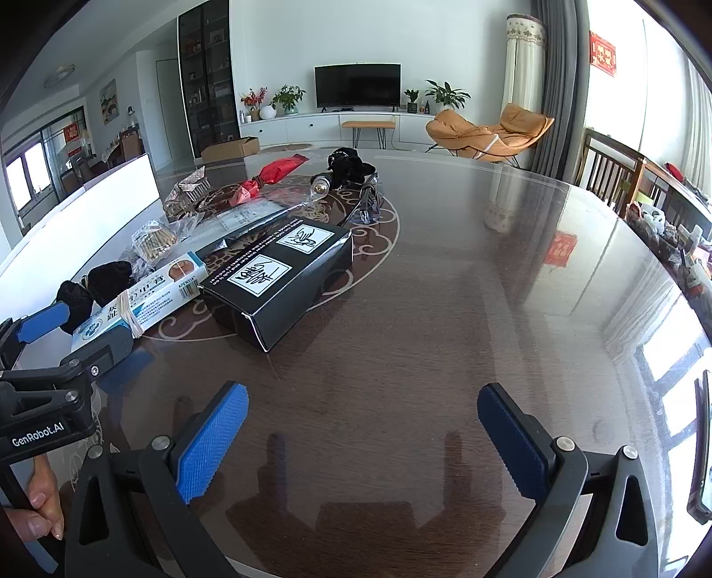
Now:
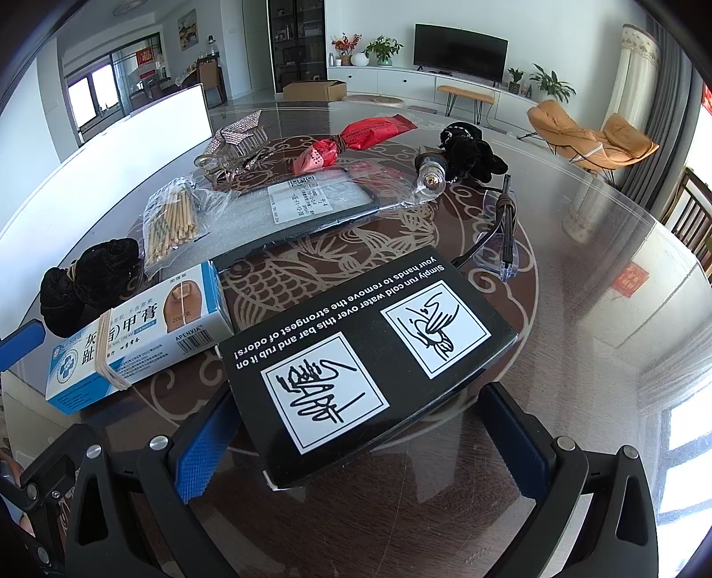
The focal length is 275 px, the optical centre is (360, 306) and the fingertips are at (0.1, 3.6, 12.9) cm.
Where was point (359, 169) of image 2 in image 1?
[274, 194]
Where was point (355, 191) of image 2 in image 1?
[272, 205]
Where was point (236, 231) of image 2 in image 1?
[203, 238]
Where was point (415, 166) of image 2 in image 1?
[311, 185]
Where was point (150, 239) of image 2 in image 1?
[146, 251]
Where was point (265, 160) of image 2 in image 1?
[210, 203]
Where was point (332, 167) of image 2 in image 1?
[256, 197]
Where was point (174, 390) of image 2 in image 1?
[176, 325]
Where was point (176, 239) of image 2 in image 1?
[167, 245]
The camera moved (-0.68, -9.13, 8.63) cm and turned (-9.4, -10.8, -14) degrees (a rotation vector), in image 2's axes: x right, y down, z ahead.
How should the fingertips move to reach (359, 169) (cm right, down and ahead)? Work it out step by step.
Same point in image 1: (274, 194)
Lens distortion: too large to triangulate
Estimated depth ≈ 21.3 cm
Right of the camera ≈ -0.1 cm
Down from the camera ≈ -11.7 cm
From the fingertips = (right, down, depth) - fingertips = (-0.1, -11.7, 21.3) - (0.1, 3.6, 12.9) = (-0.2, -15.3, 8.4) cm
Between the fingers? no
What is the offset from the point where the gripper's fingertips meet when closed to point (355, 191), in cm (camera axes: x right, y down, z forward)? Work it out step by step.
Same point in image 1: (272, 205)
Lens distortion: too large to triangulate
Estimated depth ≈ 18.9 cm
Right of the camera ≈ -0.4 cm
Down from the camera ≈ -8.4 cm
From the fingertips = (right, down, depth) - fingertips = (-0.4, -8.4, 18.9) - (0.1, 3.6, 12.9) = (-0.5, -12.0, 6.0) cm
Between the fingers? no
